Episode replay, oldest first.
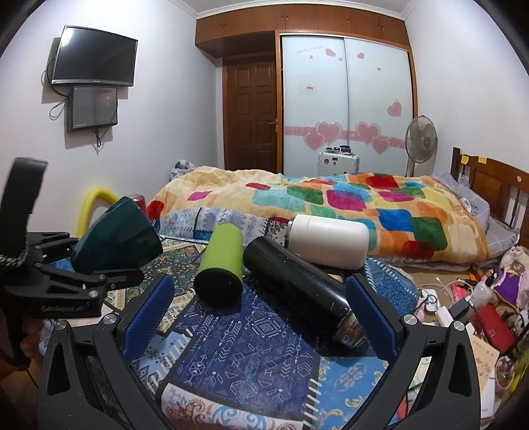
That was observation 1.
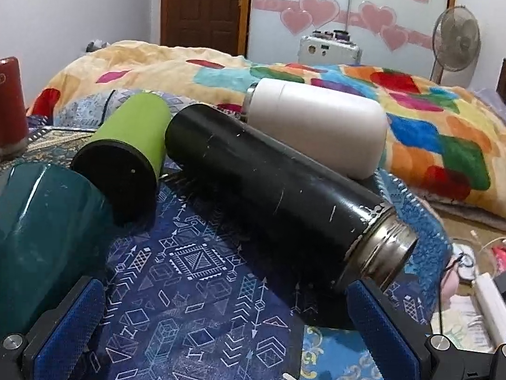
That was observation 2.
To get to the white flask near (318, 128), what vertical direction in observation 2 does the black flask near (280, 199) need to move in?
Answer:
Up
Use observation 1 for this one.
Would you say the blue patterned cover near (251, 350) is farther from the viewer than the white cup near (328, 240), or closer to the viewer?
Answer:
Closer
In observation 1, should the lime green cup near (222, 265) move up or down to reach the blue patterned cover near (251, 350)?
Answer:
Down
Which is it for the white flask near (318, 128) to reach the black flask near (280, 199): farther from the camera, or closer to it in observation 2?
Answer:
Closer
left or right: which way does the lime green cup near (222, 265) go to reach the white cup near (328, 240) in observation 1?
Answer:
Right
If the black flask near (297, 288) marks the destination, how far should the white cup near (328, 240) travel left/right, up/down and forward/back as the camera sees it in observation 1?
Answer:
6.3 cm to the left, then 4.7 cm down, then 8.4 cm back
